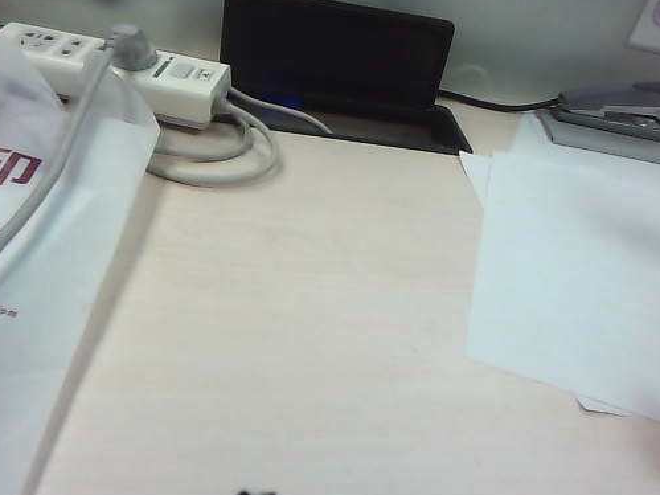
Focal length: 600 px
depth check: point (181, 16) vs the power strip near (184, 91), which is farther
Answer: Point (181, 16)
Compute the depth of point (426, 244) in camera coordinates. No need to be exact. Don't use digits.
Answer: Forty-four centimetres
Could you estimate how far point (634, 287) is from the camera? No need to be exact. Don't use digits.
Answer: Forty-four centimetres
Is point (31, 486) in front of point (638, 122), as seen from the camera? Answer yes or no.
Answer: Yes
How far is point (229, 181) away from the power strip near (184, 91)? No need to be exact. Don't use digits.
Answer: Nine centimetres
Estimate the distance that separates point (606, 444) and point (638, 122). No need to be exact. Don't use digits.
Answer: Forty-eight centimetres
